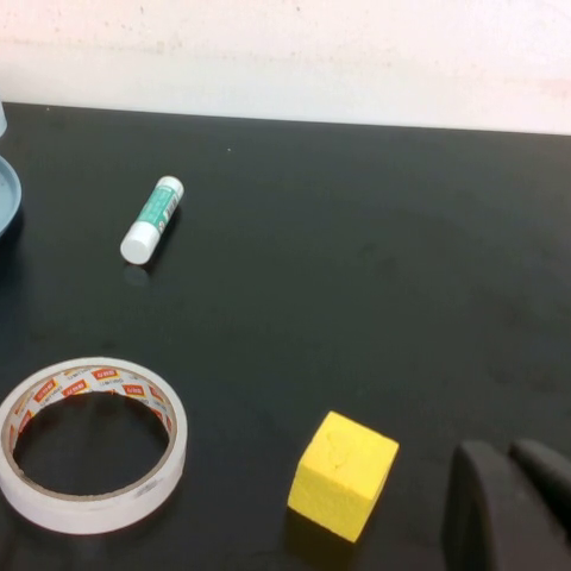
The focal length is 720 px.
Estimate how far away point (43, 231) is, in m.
0.481
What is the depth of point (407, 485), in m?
0.351
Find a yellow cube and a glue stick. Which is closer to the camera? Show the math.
Yellow cube: at (345, 475), depth ≈ 31.3 cm
Glue stick: at (152, 219), depth ≈ 47.9 cm
Compare the depths: 31.3 < 47.9
Closer: yellow cube
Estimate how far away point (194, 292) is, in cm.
44.7
